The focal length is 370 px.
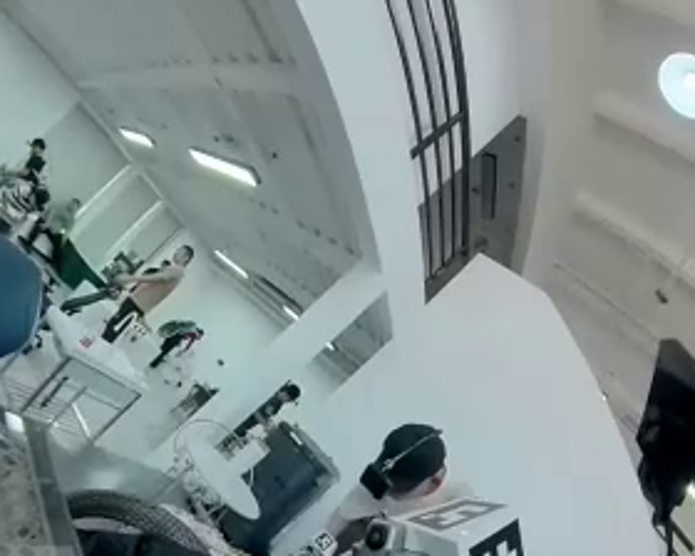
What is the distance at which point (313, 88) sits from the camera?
216.5 cm

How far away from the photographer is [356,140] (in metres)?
2.382

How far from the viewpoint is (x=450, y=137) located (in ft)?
11.314

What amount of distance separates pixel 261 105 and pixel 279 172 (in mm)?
780

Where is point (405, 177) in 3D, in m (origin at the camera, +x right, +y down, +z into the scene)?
(0.421, -0.710, 2.929)

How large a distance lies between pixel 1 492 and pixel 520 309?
440.7cm

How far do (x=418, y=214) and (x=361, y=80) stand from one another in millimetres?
1306

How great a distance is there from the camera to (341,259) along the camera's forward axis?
416.0 centimetres

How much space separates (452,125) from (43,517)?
3.653m

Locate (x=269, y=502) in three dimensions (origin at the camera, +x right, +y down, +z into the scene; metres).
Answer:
(-0.471, 1.581, 2.340)

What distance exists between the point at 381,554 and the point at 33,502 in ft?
1.913

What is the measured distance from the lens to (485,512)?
212 millimetres

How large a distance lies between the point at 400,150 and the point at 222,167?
192.6cm

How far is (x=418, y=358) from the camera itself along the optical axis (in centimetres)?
384.4

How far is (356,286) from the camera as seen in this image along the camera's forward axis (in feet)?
11.044

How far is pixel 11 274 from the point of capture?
821 mm

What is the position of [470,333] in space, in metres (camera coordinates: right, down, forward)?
(1.234, 0.506, 3.974)

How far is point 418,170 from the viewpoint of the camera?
10.971 ft
